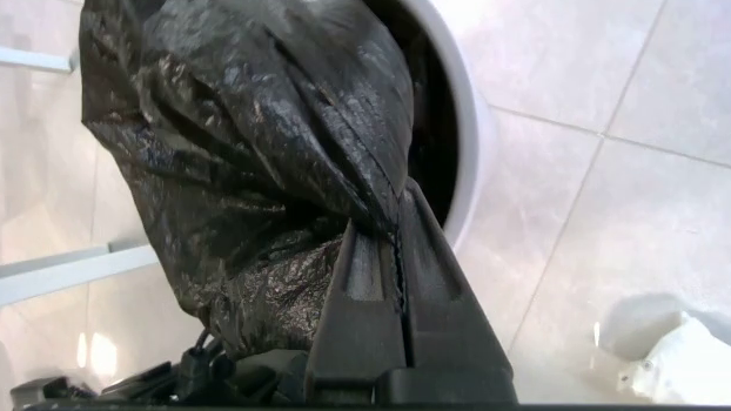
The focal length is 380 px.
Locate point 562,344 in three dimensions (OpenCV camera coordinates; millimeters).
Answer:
(250, 177, 482)

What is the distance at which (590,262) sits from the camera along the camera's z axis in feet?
1.522

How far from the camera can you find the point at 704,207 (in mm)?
414

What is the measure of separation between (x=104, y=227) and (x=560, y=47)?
101.4cm

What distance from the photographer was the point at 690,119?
0.415m

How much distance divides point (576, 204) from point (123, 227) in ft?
3.042

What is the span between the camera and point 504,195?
0.489 meters

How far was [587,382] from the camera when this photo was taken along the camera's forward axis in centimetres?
47.1

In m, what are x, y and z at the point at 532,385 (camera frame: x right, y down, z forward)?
(0.221, 0.238, 0.499)

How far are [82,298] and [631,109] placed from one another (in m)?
1.269

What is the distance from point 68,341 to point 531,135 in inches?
51.03

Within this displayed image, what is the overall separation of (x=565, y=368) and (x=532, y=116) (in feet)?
1.048

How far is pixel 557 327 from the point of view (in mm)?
484

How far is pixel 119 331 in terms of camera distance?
935 mm

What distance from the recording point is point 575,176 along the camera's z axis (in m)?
0.462

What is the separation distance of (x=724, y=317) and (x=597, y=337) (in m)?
0.124

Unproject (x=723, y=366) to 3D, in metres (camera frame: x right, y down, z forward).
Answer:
(0.378, 0.171, 0.401)

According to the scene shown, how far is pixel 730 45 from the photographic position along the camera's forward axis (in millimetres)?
400
